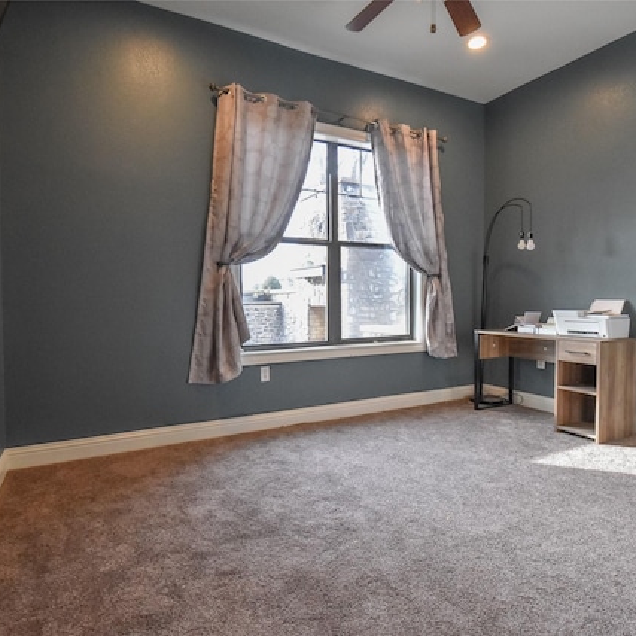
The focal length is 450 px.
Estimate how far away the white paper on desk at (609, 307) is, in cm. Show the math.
Edge pixels: (589, 307), (624, 307)
Physical size ~ 25.8 cm
Size in the image = 624 - 589 = 35 px
Distance = focal length * physical size / size in the image = 450 * 25.8 / 35 = 331.7 cm
